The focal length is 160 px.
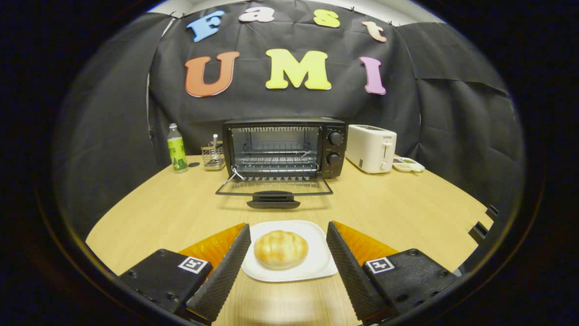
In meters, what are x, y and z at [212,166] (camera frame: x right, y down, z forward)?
(-0.270, 0.013, 0.511)

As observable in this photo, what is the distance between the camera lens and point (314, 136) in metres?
0.441

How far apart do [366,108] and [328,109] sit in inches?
9.72

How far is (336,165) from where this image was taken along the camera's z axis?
42.4 cm

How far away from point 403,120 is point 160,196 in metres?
1.291

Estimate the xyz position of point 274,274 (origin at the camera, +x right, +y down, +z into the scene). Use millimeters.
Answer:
(-21, 175, 162)

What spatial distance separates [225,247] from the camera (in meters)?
0.093

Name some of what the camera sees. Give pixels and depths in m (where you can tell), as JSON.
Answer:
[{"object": "wire rack", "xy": [274, 163]}, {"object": "white square plate", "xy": [316, 271], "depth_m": 0.166}, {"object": "round golden bread bun", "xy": [281, 249], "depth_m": 0.169}]

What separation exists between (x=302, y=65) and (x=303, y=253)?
0.880 metres

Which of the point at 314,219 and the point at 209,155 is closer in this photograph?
the point at 314,219

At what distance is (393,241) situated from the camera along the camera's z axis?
0.660ft

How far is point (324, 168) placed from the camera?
428 millimetres

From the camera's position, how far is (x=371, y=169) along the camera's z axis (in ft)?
1.569

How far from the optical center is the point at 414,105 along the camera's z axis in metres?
0.768

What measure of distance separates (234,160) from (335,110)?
1.931ft

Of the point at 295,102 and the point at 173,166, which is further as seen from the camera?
the point at 295,102

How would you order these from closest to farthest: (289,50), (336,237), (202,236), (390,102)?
1. (336,237)
2. (202,236)
3. (289,50)
4. (390,102)

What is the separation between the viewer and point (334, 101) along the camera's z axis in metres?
0.737
